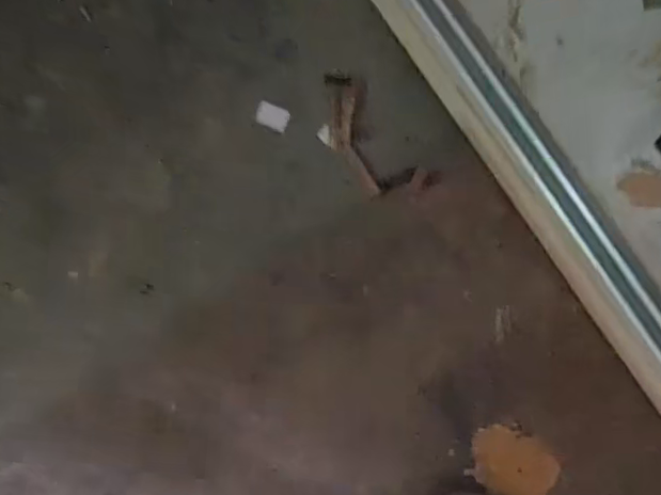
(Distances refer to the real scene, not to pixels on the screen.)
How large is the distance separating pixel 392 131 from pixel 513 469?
0.478 m

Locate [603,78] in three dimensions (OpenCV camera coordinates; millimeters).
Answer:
(326, -202, 780)

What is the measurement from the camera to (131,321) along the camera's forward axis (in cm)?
92.6

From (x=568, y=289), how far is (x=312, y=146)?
39.5 centimetres

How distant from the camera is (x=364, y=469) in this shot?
34.57 inches

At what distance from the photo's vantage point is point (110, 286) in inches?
36.49

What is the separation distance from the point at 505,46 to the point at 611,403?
0.493 metres

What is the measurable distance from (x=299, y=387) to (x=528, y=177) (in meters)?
0.409

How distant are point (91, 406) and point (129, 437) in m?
0.067

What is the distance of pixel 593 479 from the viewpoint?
895 mm

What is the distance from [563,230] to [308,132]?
365 mm

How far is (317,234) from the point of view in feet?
2.977

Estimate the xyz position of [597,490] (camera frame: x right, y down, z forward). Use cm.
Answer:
(36.6, 33.3, 89.6)

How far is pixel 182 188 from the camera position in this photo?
934mm

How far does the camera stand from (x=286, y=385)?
0.903m

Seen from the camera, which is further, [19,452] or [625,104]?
[19,452]

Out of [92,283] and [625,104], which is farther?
[92,283]

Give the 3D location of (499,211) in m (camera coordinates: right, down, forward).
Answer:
(0.224, -0.048, 0.872)

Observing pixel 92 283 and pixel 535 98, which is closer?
pixel 535 98

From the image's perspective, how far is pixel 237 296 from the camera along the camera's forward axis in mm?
918

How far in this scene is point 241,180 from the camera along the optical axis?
36.02 inches
